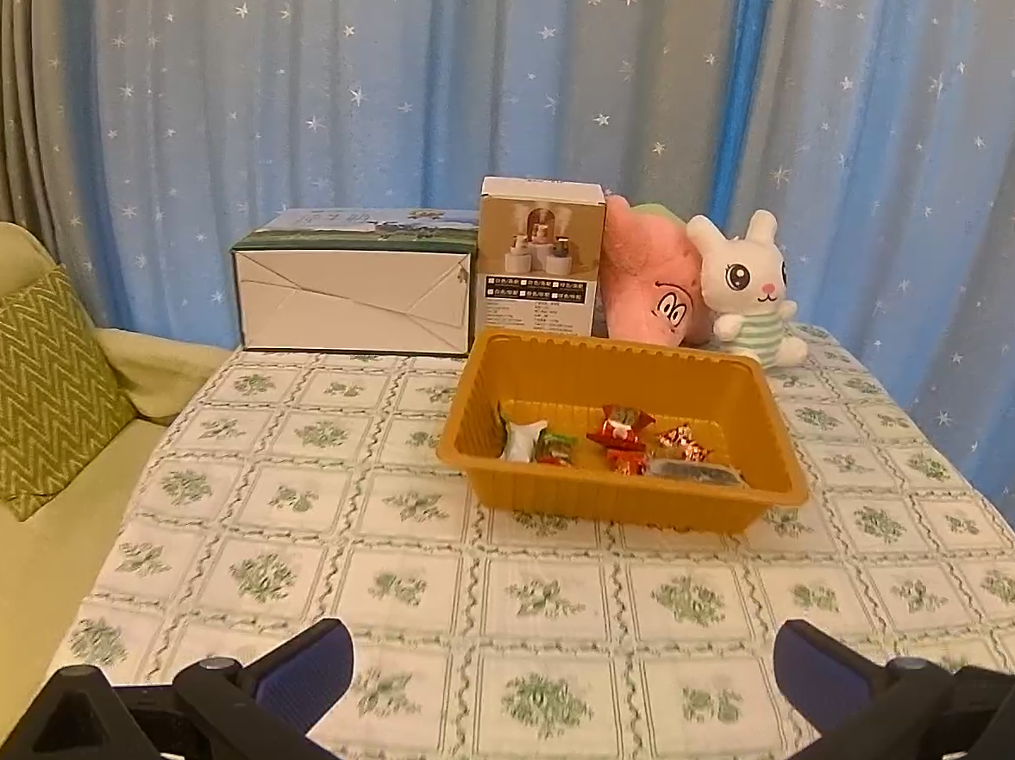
At its longest, the orange tray measures roughly 0.276 m.
Taking depth into account, the small tall box at 540,229 and the white bunny toy at 742,271 are 0.227 m apart.
